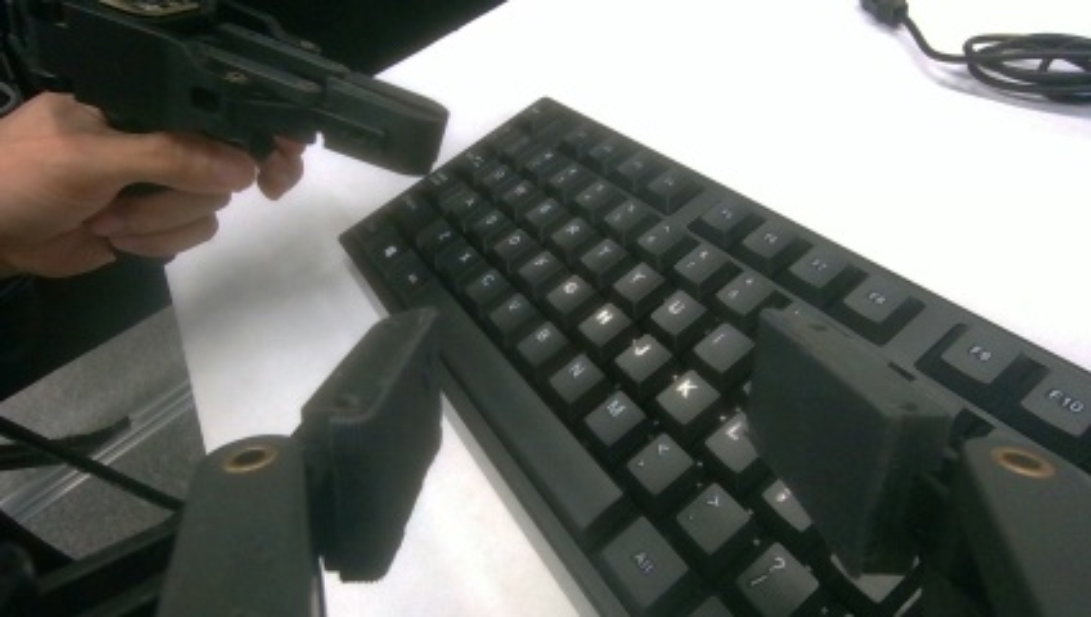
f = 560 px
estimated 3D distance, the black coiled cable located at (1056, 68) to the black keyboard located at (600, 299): 8 in.
